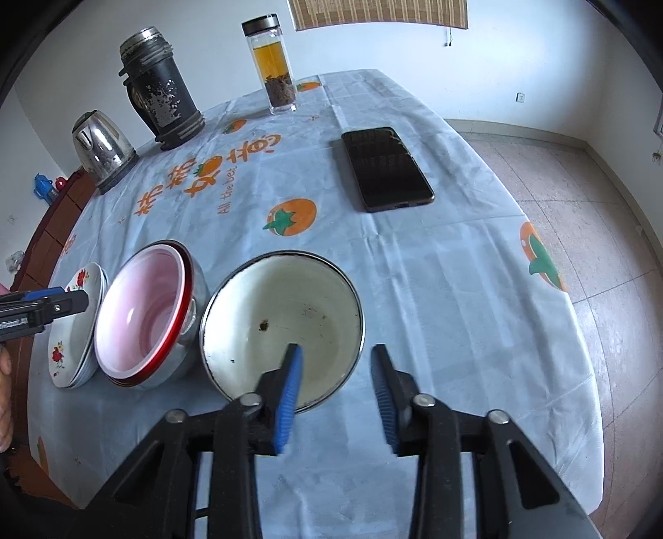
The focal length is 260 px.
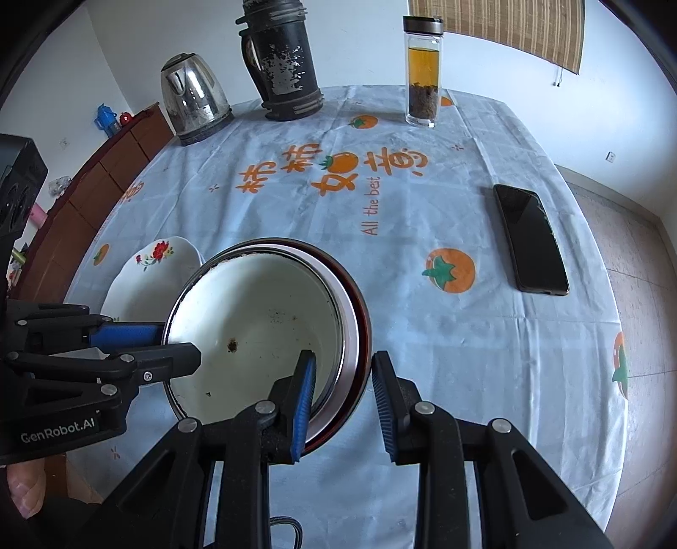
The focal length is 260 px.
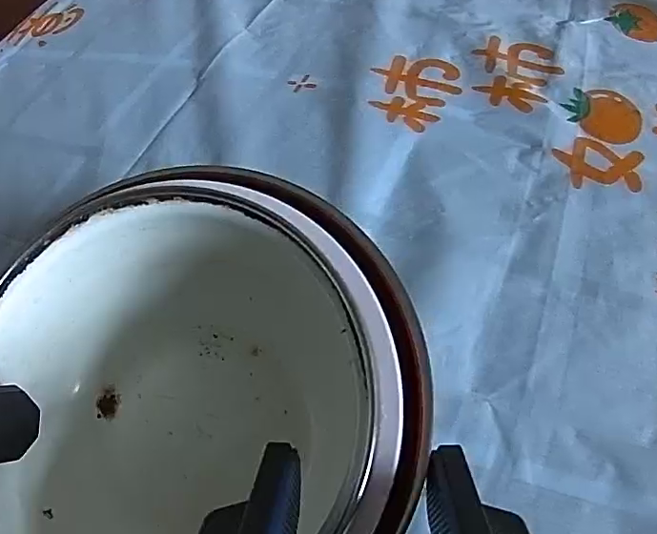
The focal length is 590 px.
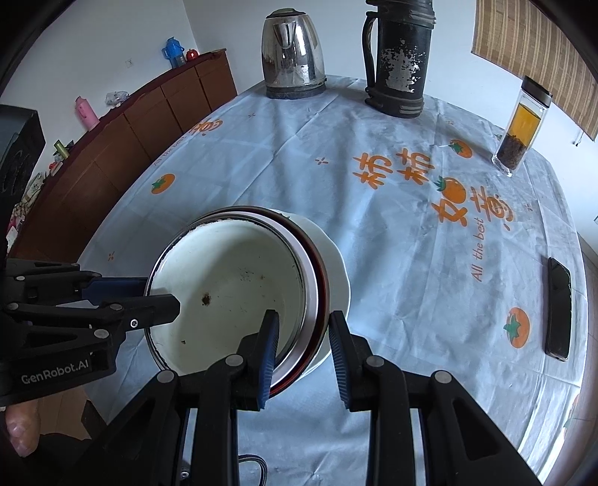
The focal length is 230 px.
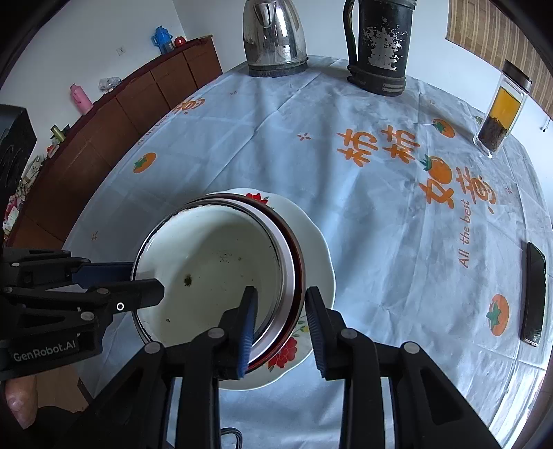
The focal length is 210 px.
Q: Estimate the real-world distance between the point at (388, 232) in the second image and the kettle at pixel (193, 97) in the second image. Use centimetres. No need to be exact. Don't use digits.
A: Fifty-eight centimetres
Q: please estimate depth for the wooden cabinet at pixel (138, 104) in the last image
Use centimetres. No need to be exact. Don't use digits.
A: One hundred twenty-eight centimetres
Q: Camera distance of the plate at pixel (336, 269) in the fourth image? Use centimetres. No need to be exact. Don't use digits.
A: Twenty centimetres
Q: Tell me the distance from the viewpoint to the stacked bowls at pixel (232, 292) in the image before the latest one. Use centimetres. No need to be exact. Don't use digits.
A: Seventeen centimetres
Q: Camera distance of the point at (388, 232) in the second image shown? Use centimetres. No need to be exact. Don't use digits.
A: Twenty-seven centimetres
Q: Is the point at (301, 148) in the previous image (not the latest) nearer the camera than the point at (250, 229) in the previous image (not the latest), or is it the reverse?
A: The point at (250, 229) in the previous image (not the latest)
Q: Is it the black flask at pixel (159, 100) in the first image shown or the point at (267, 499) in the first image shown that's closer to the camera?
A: The point at (267, 499) in the first image shown
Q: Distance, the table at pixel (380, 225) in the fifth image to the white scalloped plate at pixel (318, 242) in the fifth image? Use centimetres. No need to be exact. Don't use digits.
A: Nine centimetres
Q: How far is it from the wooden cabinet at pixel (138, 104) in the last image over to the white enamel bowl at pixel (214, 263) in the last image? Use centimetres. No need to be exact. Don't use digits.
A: Two hundred centimetres
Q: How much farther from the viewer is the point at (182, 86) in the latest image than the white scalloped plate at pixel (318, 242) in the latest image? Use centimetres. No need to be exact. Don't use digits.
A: One hundred thirty-eight centimetres
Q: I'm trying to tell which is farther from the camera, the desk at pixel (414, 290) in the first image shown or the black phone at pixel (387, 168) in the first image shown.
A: The black phone
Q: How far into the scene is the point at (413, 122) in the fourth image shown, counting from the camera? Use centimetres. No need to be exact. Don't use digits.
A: Thirty-eight centimetres
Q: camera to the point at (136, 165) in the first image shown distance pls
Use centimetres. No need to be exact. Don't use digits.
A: Forty-eight centimetres
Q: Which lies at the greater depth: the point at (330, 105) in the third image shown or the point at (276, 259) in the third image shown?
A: The point at (330, 105) in the third image shown
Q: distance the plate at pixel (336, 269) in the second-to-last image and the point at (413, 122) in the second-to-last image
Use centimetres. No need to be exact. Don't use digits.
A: Forty centimetres
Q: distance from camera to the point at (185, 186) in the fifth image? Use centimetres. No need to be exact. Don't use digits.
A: Twenty-seven centimetres
